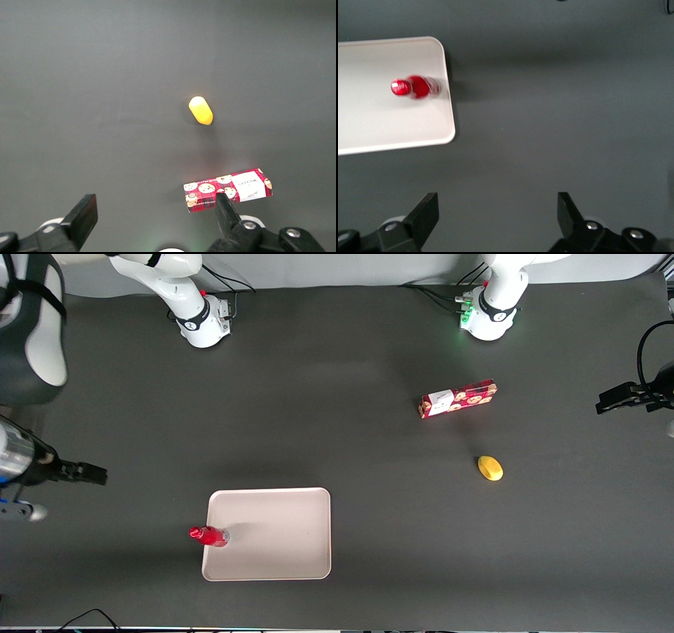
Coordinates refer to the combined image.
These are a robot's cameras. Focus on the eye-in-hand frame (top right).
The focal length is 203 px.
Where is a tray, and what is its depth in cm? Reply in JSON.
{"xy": [369, 121], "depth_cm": 48.9}
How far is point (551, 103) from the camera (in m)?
0.54
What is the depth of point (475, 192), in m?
0.55
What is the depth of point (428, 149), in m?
0.52
